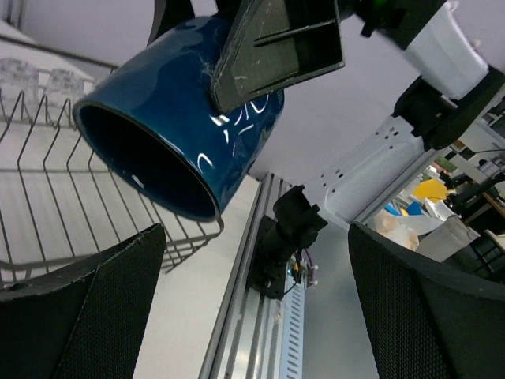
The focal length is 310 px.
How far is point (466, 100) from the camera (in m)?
0.414
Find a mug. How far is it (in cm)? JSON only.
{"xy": [150, 120], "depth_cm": 12.6}
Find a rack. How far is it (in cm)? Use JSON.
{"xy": [67, 208], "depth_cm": 43.6}
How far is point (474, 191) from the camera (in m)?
1.240
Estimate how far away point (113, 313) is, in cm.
9.7
